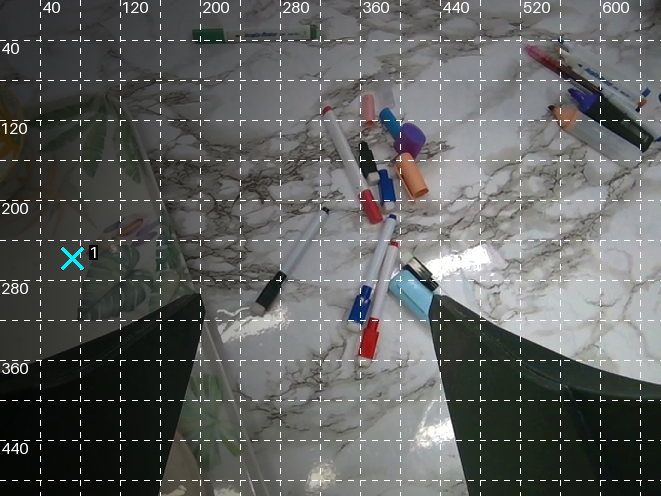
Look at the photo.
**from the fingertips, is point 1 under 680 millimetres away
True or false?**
True

